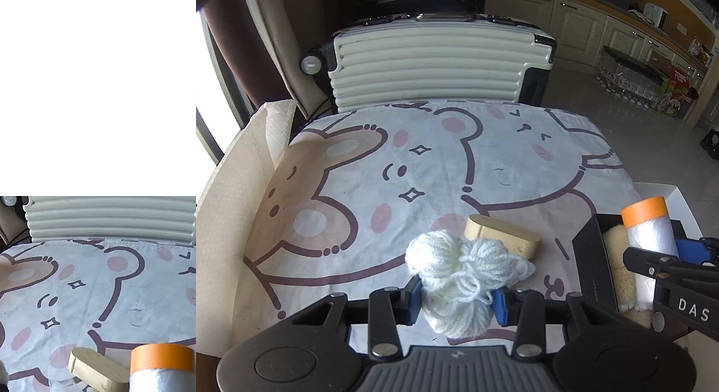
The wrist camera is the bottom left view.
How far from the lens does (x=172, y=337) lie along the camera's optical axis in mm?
356

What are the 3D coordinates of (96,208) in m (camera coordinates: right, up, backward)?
(-0.010, 0.192, -0.545)

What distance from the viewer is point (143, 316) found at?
396 mm

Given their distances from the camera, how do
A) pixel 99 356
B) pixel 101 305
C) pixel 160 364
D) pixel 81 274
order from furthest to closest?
pixel 81 274 > pixel 101 305 > pixel 99 356 > pixel 160 364

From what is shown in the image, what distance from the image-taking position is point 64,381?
13.06 inches

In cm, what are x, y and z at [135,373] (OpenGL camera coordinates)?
(1.9, -4.2, -12.9)

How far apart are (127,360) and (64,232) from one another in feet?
1.27

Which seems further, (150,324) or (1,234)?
(1,234)

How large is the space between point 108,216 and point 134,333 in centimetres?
29.8

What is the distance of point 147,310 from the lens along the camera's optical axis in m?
0.41

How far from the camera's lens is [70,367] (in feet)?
1.03

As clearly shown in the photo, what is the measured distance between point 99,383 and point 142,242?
0.35 metres

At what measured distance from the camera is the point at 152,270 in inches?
19.05

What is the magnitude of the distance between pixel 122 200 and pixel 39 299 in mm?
263

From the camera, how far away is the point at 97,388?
28.5 centimetres

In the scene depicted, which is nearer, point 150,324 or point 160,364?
point 160,364

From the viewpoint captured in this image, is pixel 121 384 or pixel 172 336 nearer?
pixel 121 384

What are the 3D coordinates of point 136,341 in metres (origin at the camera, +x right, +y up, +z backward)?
(0.056, -0.069, -0.362)

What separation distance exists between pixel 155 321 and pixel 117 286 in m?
0.11

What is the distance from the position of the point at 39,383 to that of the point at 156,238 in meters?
0.39

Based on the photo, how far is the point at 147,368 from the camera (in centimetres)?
12.4

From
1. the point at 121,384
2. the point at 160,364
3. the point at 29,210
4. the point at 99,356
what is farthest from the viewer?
the point at 29,210

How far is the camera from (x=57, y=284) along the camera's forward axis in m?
0.50
